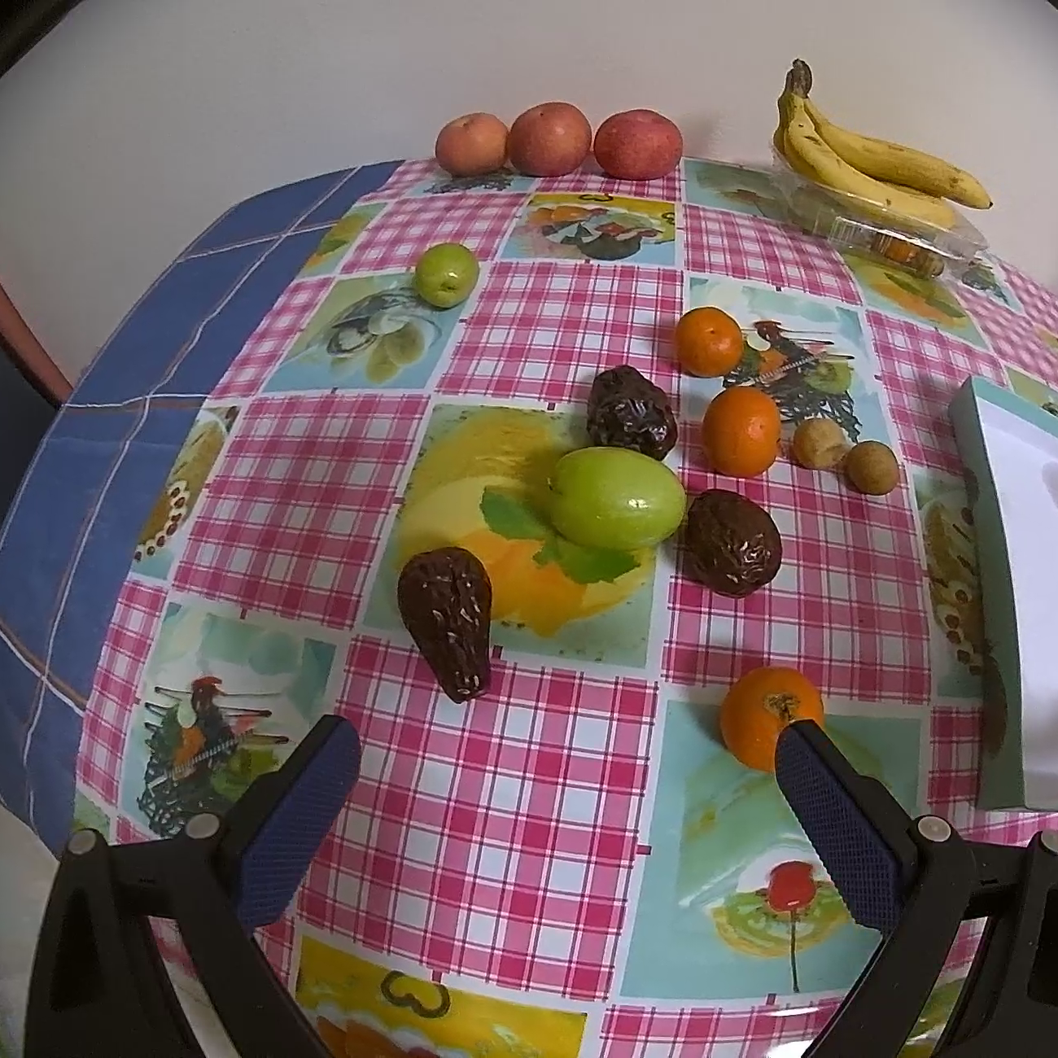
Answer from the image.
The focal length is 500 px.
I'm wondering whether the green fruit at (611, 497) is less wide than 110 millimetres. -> Yes
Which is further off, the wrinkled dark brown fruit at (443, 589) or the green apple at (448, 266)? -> The green apple
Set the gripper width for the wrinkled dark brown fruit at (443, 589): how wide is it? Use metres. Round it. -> 0.03 metres
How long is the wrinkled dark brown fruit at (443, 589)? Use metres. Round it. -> 0.05 metres
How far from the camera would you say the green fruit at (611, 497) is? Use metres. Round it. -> 0.18 metres
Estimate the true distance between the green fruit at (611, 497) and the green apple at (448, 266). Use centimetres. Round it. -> 18 centimetres
